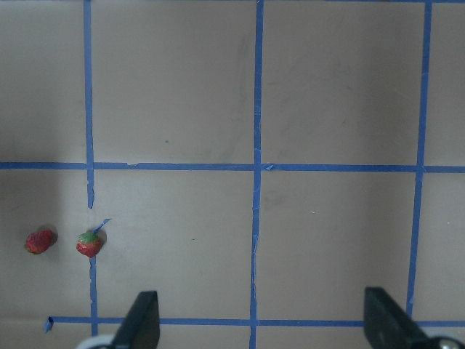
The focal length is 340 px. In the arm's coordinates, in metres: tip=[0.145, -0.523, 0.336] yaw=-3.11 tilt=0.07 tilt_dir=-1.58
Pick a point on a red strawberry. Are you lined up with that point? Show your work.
Red strawberry: pixel (39, 241)
Going straight down, the gripper lands at: (243, 207)
Error right in the image ≈ -0.291 m
Error up in the image ≈ -0.041 m
Image right, in the arm's axes = (cos(yaw), sin(yaw)) = (cos(-3.11), sin(-3.11)) = (-1.000, -0.032)
Image up, in the arm's axes = (-sin(yaw), cos(yaw)) = (0.032, -1.000)
Move = error right × image right + error up × image up = -0.291 × (-1.000, -0.032) + (-0.041) × (0.032, -1.000) = (0.290, 0.050) m
New position = tip + move = (0.145, -0.523) + (0.290, 0.050) = (0.435, -0.473) m
Length of the move = √(0.290² + 0.050²) = 0.294 m
Lined up (within 0.02 m)? 0.294 ≥ 0.02, so no
